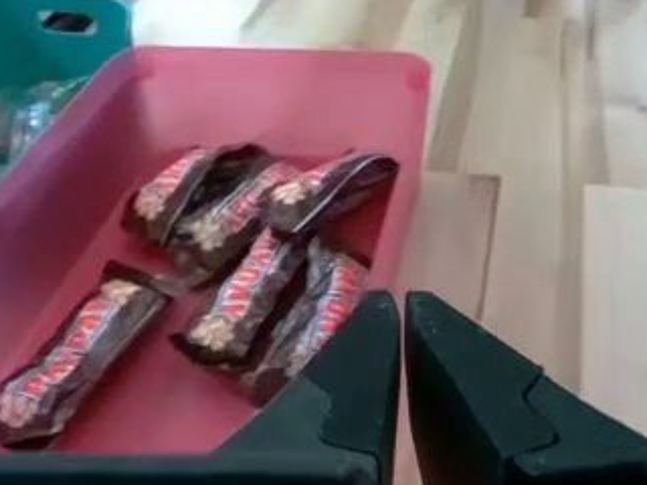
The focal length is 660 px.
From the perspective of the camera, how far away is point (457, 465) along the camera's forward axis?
0.075 m

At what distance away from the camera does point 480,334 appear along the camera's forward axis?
0.284 feet

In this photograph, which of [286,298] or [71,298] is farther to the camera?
[71,298]

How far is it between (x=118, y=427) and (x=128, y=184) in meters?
0.159

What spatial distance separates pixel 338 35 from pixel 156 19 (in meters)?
0.168

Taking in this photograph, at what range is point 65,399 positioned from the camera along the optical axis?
273 millimetres

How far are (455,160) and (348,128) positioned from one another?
6.5 cm

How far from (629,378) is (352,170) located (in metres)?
0.154

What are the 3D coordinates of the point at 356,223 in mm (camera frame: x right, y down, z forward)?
(17, -10, 336)

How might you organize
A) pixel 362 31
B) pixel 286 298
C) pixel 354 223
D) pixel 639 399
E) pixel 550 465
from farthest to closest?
pixel 362 31 > pixel 354 223 > pixel 286 298 > pixel 639 399 > pixel 550 465

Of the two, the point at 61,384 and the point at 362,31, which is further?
the point at 362,31

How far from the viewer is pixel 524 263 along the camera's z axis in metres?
0.317

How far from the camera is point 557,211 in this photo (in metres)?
0.339

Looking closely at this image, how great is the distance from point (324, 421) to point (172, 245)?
0.284m

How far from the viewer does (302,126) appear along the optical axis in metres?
0.381

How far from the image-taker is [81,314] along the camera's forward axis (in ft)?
0.994

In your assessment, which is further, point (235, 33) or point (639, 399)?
point (235, 33)

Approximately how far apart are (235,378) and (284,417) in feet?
0.723

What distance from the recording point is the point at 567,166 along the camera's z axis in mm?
360

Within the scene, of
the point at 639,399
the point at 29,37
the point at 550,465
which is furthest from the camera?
the point at 29,37

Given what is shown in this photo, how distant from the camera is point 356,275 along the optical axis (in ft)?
0.953

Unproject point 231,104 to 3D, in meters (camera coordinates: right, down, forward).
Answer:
(-0.054, -0.082, 0.386)

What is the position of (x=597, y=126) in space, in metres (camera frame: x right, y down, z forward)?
(0.163, -0.069, 0.382)
